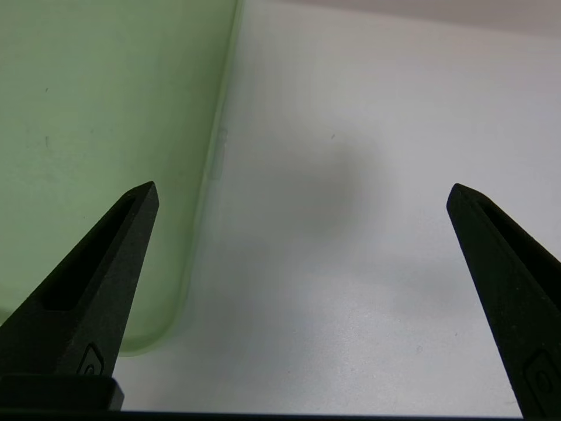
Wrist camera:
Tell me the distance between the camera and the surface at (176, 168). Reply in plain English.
The camera depth at the surface at (176, 168) is 229 millimetres.
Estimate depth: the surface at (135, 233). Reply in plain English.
The distance from the camera to the surface at (135, 233) is 98 millimetres.
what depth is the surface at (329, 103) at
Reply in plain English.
The surface at (329, 103) has a depth from the camera of 229 millimetres.
